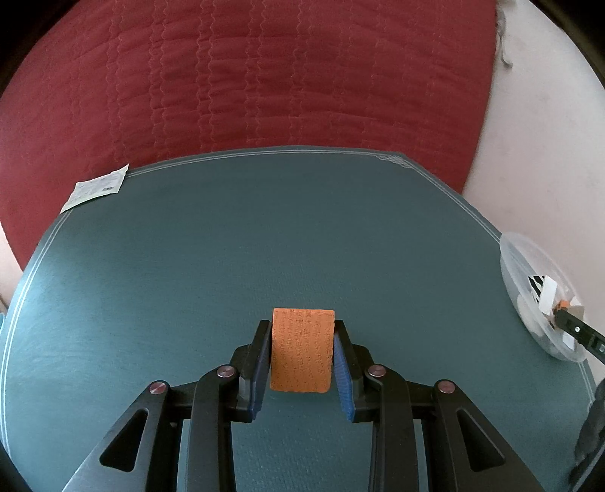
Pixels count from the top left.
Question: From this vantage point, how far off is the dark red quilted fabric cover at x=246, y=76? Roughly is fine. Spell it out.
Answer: Thirty-four centimetres

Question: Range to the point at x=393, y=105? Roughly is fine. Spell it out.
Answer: Forty-seven centimetres

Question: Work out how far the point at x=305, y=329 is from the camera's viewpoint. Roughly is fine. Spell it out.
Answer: Ten centimetres

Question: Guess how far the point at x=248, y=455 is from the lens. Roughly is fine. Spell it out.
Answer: Eight centimetres

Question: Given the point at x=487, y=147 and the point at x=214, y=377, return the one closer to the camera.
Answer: The point at x=214, y=377

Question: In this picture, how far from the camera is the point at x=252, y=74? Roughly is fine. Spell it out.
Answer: Thirty-four centimetres

